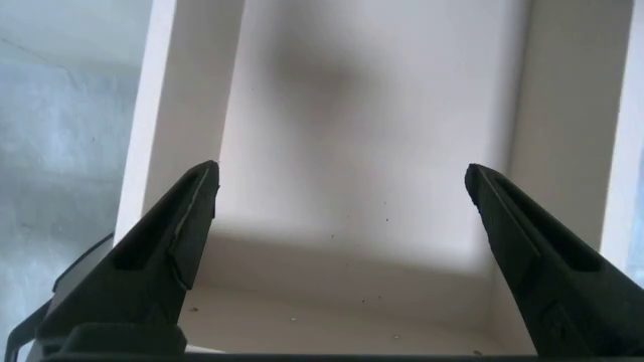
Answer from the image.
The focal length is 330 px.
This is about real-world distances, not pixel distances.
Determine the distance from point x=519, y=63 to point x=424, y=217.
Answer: The estimated distance from point x=424, y=217 to point x=519, y=63 is 21.6 cm.
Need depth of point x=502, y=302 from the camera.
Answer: The depth at point x=502, y=302 is 34.6 cm.
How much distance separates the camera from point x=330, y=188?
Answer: From where the picture was taken, point x=330, y=188 is about 38.1 cm away.
